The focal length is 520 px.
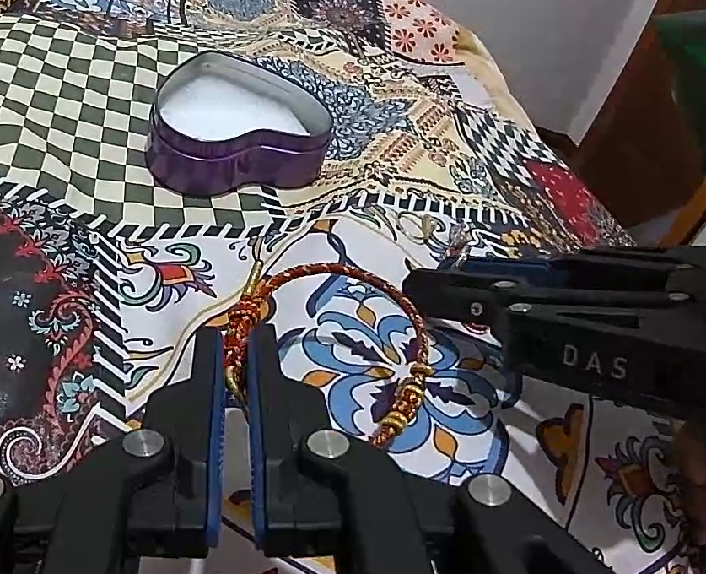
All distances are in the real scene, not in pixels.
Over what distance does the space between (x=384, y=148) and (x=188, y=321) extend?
17.2cm

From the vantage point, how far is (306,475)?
0.265 ft

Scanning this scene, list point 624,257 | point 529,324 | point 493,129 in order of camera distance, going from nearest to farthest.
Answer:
point 529,324 → point 624,257 → point 493,129

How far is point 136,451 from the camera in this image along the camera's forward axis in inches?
2.99

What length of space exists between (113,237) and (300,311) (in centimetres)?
9.4

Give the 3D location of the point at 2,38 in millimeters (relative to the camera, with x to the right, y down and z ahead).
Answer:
(-209, -149, 235)

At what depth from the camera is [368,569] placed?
6.1 centimetres

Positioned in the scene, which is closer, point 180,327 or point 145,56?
point 180,327

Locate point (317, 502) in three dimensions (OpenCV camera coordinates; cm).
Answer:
(-0.4, 3.4, 7.6)

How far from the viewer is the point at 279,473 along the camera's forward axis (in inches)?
3.14

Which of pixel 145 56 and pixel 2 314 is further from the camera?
pixel 145 56

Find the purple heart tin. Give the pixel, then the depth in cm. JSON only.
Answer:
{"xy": [242, 137], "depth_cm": 24.0}

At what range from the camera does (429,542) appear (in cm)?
7.4

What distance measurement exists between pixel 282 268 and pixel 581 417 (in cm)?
13.3

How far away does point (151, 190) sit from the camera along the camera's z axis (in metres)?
0.24

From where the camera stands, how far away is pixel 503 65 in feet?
6.18

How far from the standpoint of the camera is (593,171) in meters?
2.08

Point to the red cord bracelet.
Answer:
(343,335)

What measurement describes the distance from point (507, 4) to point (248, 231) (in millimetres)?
1842
